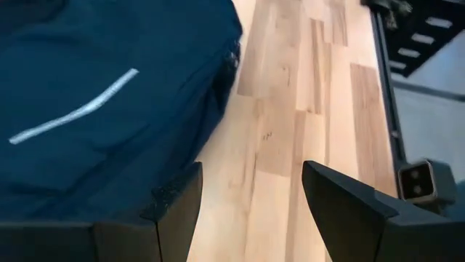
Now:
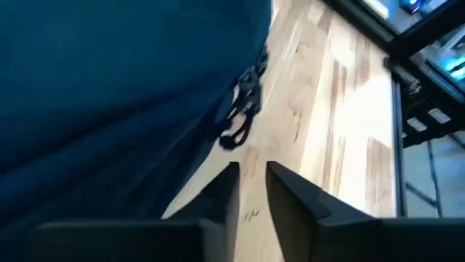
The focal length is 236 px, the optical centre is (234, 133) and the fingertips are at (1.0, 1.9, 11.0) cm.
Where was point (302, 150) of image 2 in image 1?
[295, 90]
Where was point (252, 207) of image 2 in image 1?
[267, 132]
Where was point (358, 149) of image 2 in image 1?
[343, 77]
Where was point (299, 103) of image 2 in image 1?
[287, 61]
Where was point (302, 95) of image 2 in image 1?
[288, 55]
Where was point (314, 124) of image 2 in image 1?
[302, 70]
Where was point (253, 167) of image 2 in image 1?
[262, 109]
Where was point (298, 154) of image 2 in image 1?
[293, 93]
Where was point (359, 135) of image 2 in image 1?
[342, 66]
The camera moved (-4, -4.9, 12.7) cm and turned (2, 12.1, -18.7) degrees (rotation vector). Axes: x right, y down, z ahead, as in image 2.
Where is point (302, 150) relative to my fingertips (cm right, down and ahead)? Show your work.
In image 1: (295, 90)
Lens distortion: small
Corrected for the turn = (295, 90) rotated by (-2, -12.1, 18.7) degrees = (253, 113)
Disparity in x = 253 - 302 = -49 px
Pixels from centre = 253 - 234 = 19 px
Depth = (focal length × move right - pixels from centre × move ahead) / disparity = (236 × (-4) - 19 × 12.7) / (-49) = (-944 - 241.3) / (-49) = -1185.3 / (-49) = 24.2 cm
Right of the camera = (x - centre x) × depth / focal length = (302 - 234) × 24.2 / 236 = 7.0 cm
Down from the camera = (y - centre y) × depth / focal length = (150 - 133) × 24.2 / 236 = 1.7 cm
Offset = (right, down, depth) - fingertips = (7.0, 1.7, 24.2) - (1.0, 1.9, 11.0) = (6.0, -0.2, 13.2) cm
Between the fingers? no
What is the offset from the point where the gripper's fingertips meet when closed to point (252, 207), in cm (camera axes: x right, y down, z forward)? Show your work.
In image 1: (267, 132)
Lens distortion: small
Corrected for the turn = (267, 132) rotated by (-2, -12.1, 18.7) degrees = (215, 143)
Disparity in y = 143 - 207 = -64 px
Pixels from centre = 143 - 133 = 10 px
Depth = (focal length × move down - pixels from centre × move ahead) / disparity = (236 × (-4.9) - 10 × 12.7) / (-64) = (-1156.4 - 127) / (-64) = -1283.4 / (-64) = 20.1 cm
Right of the camera = (x - centre x) × depth / focal length = (252 - 234) × 20.1 / 236 = 1.5 cm
Down from the camera = (y - centre y) × depth / focal length = (207 - 133) × 20.1 / 236 = 6.3 cm
Offset = (right, down, depth) - fingertips = (1.5, 6.3, 20.1) - (1.0, 1.9, 11.0) = (0.5, 4.4, 9.1) cm
Between the fingers? no
